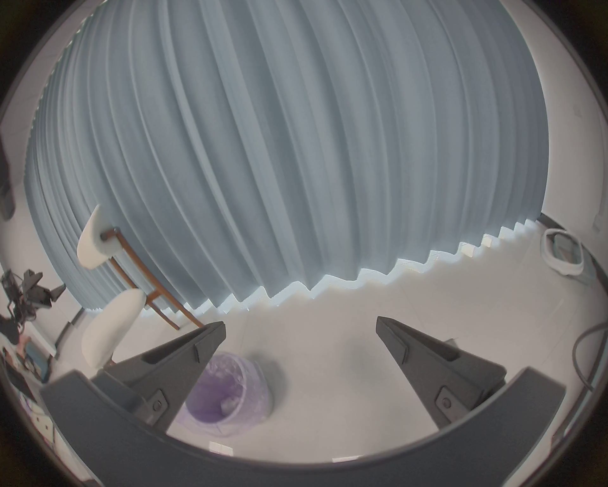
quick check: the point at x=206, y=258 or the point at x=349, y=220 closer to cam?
point at x=349, y=220
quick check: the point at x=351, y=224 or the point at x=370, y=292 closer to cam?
point at x=351, y=224
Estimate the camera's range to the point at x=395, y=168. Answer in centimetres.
53.3
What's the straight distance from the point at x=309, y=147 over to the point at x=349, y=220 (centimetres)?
31.0
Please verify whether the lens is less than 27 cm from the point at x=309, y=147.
No
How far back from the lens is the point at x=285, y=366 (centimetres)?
55.7
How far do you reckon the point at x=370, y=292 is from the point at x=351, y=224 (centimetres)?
35.2
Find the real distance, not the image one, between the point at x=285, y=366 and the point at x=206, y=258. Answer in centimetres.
65.8
